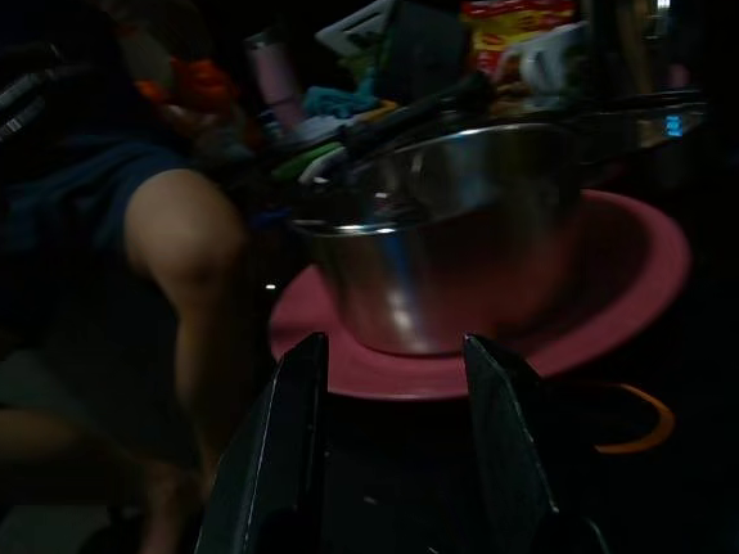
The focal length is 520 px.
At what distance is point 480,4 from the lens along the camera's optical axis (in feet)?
2.304

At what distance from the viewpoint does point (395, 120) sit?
60.0cm

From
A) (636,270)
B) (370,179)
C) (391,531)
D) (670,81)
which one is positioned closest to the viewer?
(391,531)

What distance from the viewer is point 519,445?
7.9cm

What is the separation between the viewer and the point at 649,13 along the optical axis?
1.220 feet

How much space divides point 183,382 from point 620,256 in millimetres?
558

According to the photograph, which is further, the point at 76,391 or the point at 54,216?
the point at 76,391

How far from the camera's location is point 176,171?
0.641 meters

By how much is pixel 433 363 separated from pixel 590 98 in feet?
1.091

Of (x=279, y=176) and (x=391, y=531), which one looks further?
(x=279, y=176)

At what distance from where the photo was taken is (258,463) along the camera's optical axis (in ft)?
0.231

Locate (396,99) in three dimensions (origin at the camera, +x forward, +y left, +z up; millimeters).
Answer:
(737, -37, 249)

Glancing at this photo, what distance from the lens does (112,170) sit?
669mm

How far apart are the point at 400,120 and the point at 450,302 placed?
1.366ft

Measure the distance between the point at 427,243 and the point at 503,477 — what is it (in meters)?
0.141

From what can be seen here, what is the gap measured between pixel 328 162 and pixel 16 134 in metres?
0.406

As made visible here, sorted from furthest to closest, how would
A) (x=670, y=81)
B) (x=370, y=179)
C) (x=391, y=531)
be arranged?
1. (x=670, y=81)
2. (x=370, y=179)
3. (x=391, y=531)

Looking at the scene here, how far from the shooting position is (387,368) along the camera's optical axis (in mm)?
240

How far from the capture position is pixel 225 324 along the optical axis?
2.010 ft

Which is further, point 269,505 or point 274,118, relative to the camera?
point 274,118

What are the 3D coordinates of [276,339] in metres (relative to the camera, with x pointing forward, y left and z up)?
(0.286, 0.051, -0.035)

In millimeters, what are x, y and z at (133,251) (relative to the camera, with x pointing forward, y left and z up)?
(655, 301, 32)

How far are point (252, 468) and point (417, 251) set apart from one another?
0.157 meters
